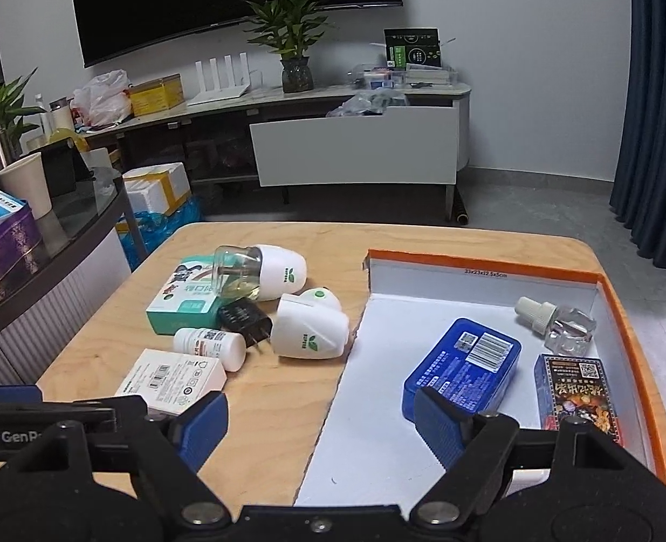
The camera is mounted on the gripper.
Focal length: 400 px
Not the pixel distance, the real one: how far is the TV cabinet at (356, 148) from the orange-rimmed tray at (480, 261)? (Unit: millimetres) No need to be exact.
848mm

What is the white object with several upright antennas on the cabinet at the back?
It looks like a white Wi-Fi router.

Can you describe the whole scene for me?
You are facing a light wooden table with small packages and white devices on the left and a white box lid with an orange edge on the right, holding a few items. Behind it is a low cabinet with a router, a potted plant and assorted clutter, beneath a dark wall-mounted screen. A dark curtain hangs at the right side of the room.

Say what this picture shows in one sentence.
Your black gripper is in front of a wooden table holding small boxes, bottles and plug-in devices, with a shallow white box lid on the right.

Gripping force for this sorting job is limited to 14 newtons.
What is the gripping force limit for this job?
14 newtons

